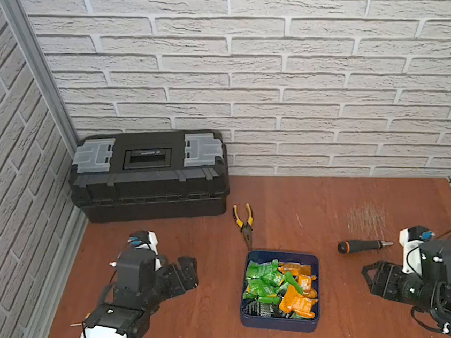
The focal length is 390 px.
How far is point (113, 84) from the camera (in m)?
1.022
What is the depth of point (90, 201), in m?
1.011
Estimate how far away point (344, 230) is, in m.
1.110
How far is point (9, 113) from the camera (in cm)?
86.9
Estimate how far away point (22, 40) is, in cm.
89.7
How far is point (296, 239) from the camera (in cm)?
108.6
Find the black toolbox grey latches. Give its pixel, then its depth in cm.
(155, 175), 99.6 cm
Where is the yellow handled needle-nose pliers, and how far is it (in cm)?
(246, 229), 109.2 cm
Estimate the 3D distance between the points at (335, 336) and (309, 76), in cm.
65.3
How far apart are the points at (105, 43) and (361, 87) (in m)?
0.655
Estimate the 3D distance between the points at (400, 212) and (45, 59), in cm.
104.6
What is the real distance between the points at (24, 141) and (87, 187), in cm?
17.4
